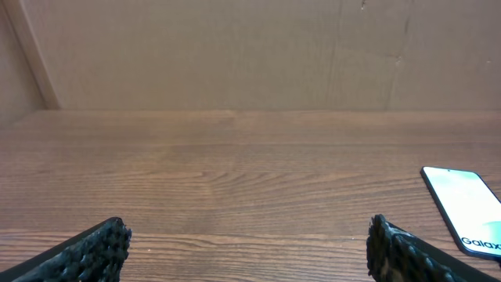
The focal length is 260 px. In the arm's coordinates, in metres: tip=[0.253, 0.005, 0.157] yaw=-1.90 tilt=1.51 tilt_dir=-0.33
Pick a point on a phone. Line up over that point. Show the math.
Phone: pixel (466, 202)
Going straight down, the gripper lands: below the image
Error right in the image ≈ 0.283 m
Error up in the image ≈ 0.181 m
Image right, in the arm's axes = (cos(yaw), sin(yaw)) = (cos(-1.90), sin(-1.90)) = (-0.323, -0.946)
Image up, in the arm's axes = (-sin(yaw), cos(yaw)) = (0.946, -0.323)
Move = error right × image right + error up × image up = 0.283 × (-0.323, -0.946) + 0.181 × (0.946, -0.323) = (0.080, -0.326) m
Goal = tip + move = (0.253, 0.005) + (0.080, -0.326) = (0.333, -0.321) m
Distance to move = √(0.080² + (-0.326)²) = 0.336 m
Lined up before the move (within 0.02 m)? 0.336 ≥ 0.02, so no
